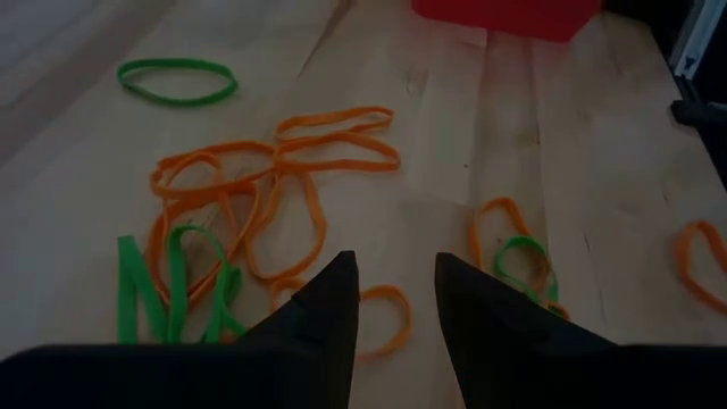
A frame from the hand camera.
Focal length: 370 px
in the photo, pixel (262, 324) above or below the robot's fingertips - Below.
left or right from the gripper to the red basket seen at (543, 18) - Right.
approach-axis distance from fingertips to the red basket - 28.8 centimetres.
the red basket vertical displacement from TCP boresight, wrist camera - 10.6 centimetres up.
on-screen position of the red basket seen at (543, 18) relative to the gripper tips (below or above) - Above.
